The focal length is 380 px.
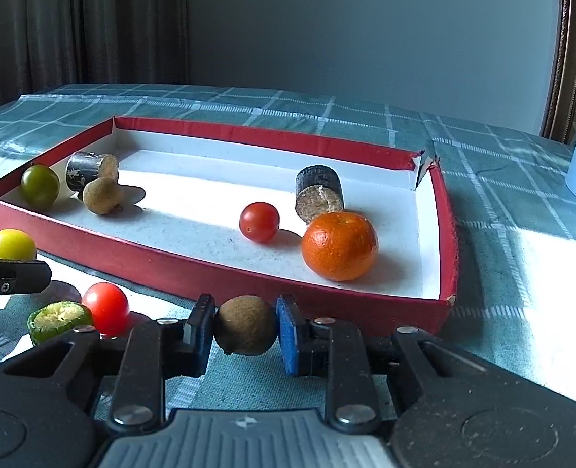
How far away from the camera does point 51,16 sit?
718 millimetres

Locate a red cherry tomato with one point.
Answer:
[106, 309]

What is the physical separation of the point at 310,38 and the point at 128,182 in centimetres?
97.2

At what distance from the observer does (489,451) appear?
4.6 cm

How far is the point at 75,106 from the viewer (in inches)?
20.01

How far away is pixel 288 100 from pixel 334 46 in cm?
61.1

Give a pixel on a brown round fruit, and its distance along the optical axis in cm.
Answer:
[247,324], 12.7 cm

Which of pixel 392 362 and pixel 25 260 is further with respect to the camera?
pixel 25 260

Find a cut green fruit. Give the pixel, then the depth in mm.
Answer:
[59, 320], 141 mm

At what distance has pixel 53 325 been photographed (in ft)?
0.444

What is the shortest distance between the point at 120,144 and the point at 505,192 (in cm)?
40.9

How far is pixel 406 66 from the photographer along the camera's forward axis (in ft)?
3.231

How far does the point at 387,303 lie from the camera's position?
16.5cm

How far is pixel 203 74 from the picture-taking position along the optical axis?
4.262ft

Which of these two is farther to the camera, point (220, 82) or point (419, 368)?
point (220, 82)

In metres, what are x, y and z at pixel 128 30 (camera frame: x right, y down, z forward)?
(-0.521, -0.682, 1.057)

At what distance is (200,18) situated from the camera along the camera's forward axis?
1184mm

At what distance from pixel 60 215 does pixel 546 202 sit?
46.7 cm

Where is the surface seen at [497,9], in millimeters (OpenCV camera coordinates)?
(584, -580, 772)

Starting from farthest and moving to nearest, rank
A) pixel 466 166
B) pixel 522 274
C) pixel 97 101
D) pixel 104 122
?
pixel 97 101 → pixel 466 166 → pixel 104 122 → pixel 522 274
